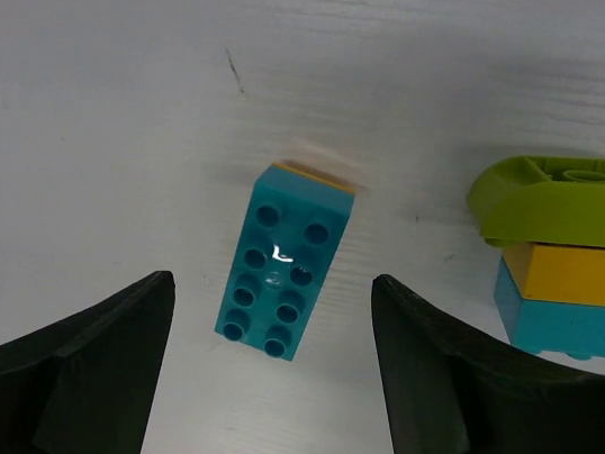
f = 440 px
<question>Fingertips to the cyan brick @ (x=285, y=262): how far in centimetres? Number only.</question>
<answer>1.1</answer>
